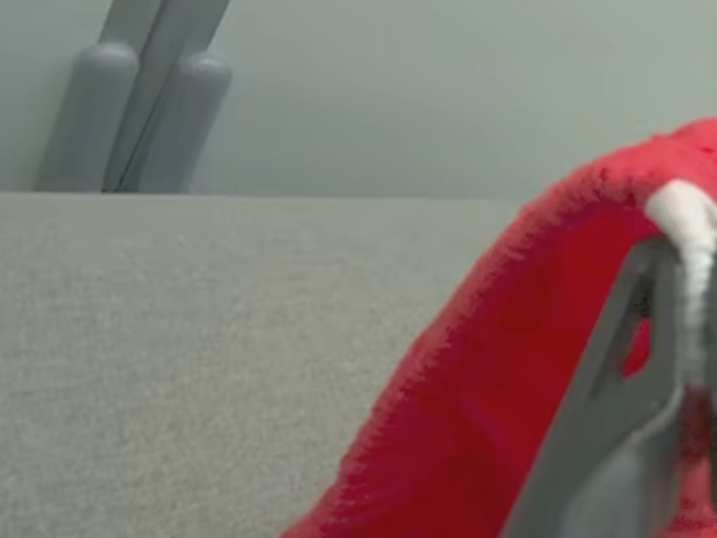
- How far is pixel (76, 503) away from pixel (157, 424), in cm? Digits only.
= 3.9
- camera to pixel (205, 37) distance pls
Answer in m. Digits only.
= 0.703
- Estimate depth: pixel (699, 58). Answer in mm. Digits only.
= 891
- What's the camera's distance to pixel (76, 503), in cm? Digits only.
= 31.8
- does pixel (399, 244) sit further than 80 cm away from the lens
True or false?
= false
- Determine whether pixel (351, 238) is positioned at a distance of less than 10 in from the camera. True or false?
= false
